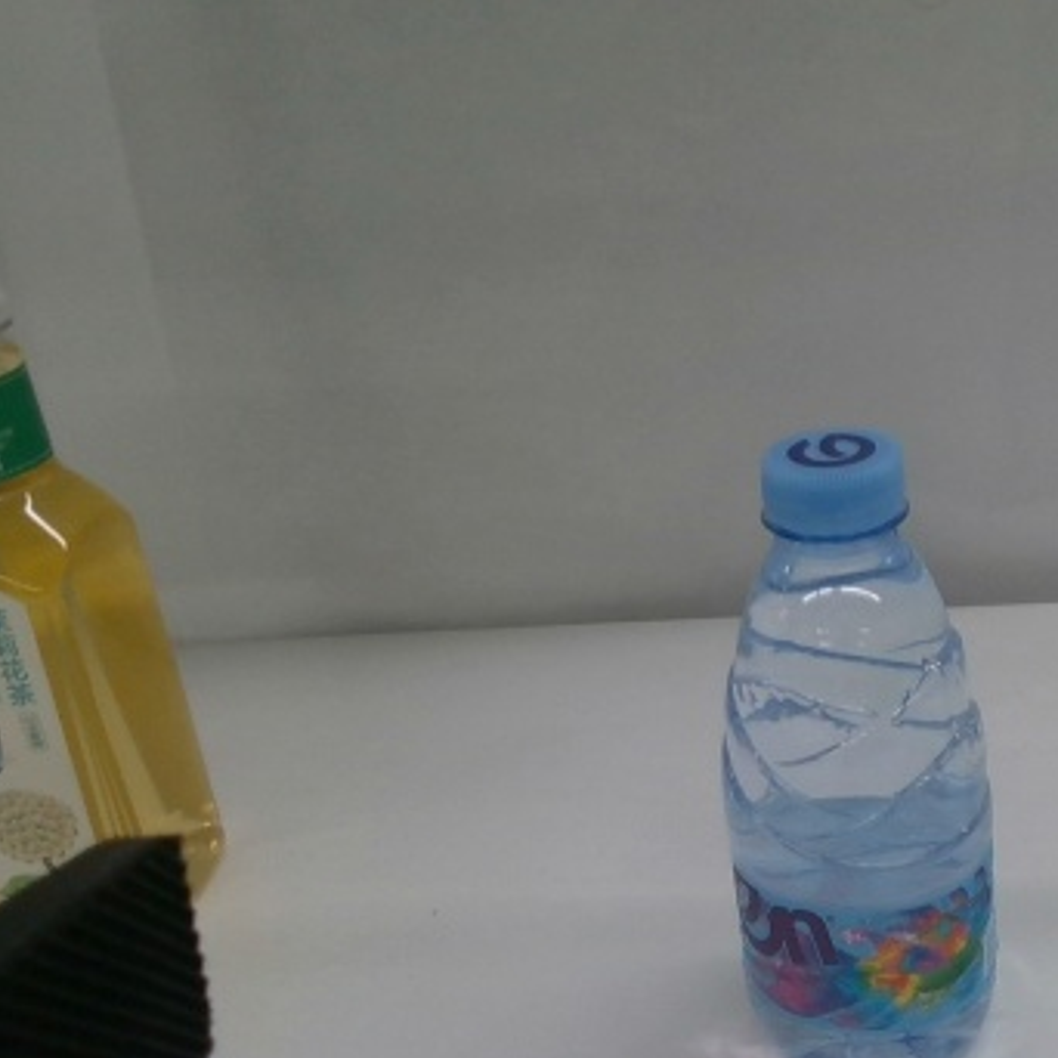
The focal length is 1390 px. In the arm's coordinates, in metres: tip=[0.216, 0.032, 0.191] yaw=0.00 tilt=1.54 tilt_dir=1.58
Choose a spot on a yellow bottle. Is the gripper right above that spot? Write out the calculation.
Yellow bottle: at (10, 583)
Spot straight below the gripper: below the picture
Offset right in the picture ≈ -0.203 m
Offset up in the picture ≈ 0.243 m
Picture right, in the arm's axes = (cos(yaw), sin(yaw)) = (cos(0.00), sin(0.00)) = (1.000, 0.000)
Picture up, in the arm's axes = (-sin(yaw), cos(yaw)) = (0.000, 1.000)
Move = offset right × picture right + offset up × picture up = -0.203 × (1.000, 0.000) + 0.243 × (0.000, 1.000) = (-0.203, 0.243) m
Goal = tip + move = (0.216, 0.032) + (-0.203, 0.243) = (0.013, 0.275) m
Length of the move = √((-0.203)² + 0.243²) = 0.317 m
Lined up (within 0.02 m)? 0.317 ≥ 0.02, so no
